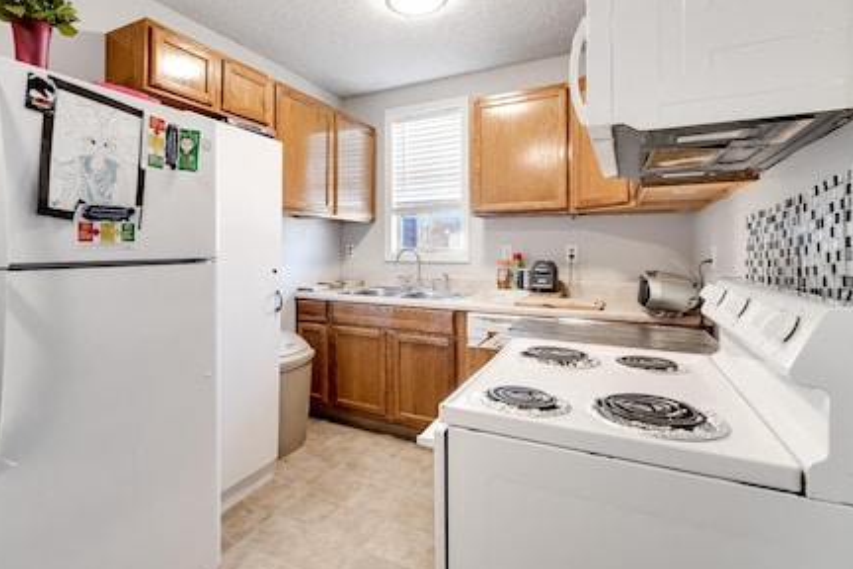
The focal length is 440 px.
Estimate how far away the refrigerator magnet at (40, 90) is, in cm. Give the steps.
Edges: (40, 75), (40, 112)
Physical size ≈ 9.5 cm
Size in pixels = 112 - 75 = 37 px
Depth = focal length · physical size / size in pixels = 440 · 9.5 / 37 = 113.0 cm
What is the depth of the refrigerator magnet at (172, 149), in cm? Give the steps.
Edges: (172, 124), (171, 169)
Physical size ≈ 14.6 cm
Size in pixels = √((172 - 171)² + (169 - 124)²) = 45 px
Depth = focal length · physical size / size in pixels = 440 · 14.6 / 45 = 142.8 cm
